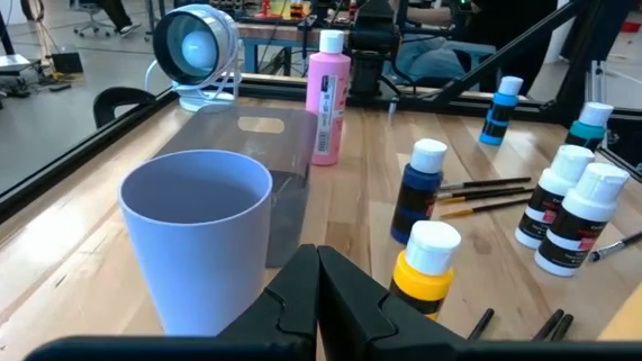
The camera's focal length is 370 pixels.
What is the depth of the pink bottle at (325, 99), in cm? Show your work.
Physical span: about 16.6 cm
Opposite edges: (317, 165), (334, 31)
Span in pixels = sqrt((334 - 317)^2 + (165 - 31)^2) = 135 px
Distance from the camera = focal length * physical span / span in pixels = 370 * 16.6 / 135 = 45.5 cm
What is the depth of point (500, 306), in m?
0.293
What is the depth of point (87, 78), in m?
4.039
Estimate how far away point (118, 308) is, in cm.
27.7
